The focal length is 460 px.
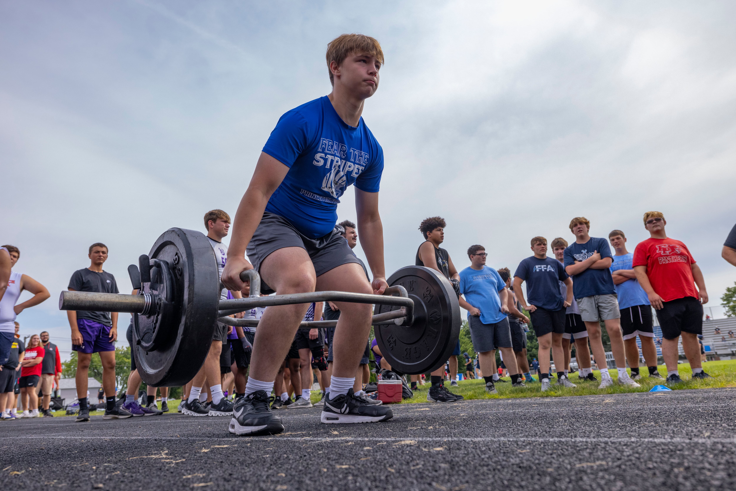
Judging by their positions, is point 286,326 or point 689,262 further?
point 689,262

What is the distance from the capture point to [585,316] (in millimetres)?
6137

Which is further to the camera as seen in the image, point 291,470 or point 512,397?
point 512,397

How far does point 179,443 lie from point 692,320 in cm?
568

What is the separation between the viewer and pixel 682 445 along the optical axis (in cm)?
148

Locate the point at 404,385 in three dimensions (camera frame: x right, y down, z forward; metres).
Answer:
(0.61, 2.33, 7.73)

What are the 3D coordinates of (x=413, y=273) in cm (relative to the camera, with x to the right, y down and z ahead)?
(32, 20, 331)

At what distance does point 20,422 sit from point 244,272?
23.8ft

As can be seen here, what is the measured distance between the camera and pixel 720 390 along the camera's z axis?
4.18 meters

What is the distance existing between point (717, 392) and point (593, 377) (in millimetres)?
4151

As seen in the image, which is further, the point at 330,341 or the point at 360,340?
the point at 330,341

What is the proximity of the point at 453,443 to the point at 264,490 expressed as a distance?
797 mm

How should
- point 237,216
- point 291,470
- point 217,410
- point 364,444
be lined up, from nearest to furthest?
point 291,470, point 364,444, point 237,216, point 217,410

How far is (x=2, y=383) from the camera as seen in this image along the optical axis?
29.2 feet

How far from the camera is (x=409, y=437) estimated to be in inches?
80.7

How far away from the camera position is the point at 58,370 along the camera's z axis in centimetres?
1453

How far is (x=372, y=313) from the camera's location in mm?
3033

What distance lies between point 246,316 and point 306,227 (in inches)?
157

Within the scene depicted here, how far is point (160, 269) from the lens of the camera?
201cm

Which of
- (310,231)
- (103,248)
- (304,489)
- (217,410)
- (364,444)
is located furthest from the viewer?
(103,248)

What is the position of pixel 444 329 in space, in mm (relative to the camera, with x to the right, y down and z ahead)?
(486, 536, 2949)

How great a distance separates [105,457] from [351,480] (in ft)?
4.57

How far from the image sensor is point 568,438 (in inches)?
69.6
